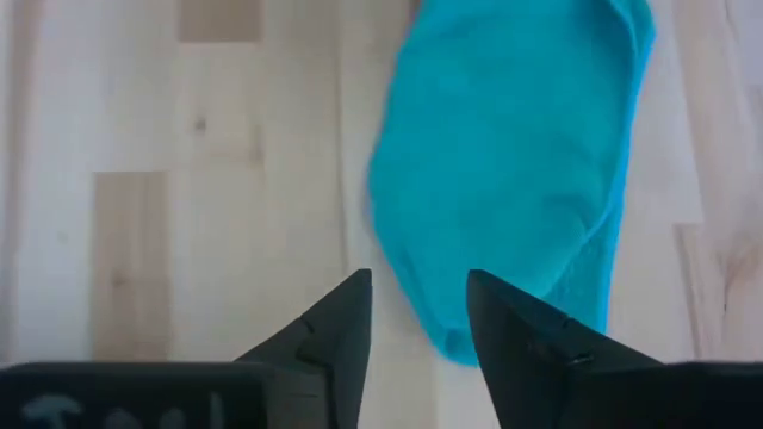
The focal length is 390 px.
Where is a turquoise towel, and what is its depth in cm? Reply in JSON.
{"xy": [496, 180], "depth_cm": 22.3}
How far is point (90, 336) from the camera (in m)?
0.20
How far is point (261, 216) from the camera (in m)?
0.21
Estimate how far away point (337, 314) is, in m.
0.08
